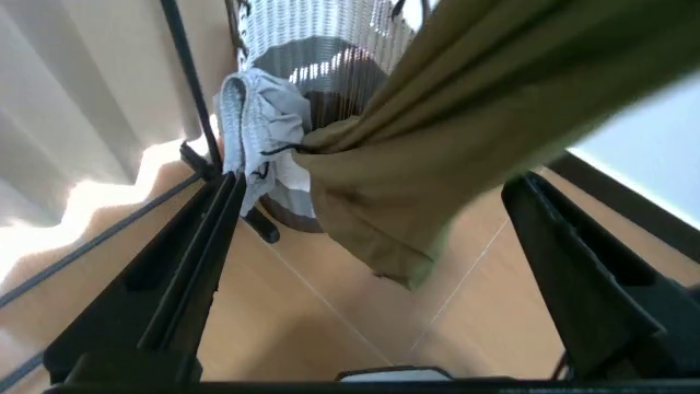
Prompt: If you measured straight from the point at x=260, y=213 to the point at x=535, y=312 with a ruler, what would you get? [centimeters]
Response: 70.2 cm

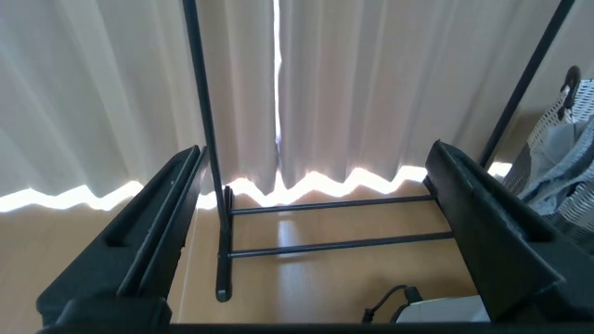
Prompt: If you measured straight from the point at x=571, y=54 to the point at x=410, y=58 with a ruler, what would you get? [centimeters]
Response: 47.6 cm

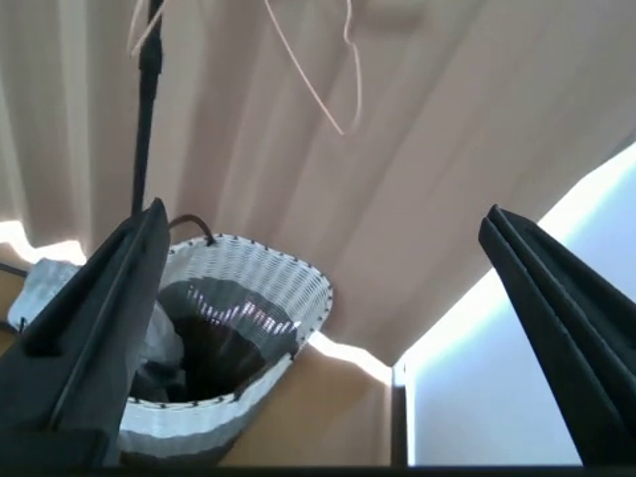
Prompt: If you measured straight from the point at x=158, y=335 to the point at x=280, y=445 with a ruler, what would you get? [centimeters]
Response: 52.5 cm

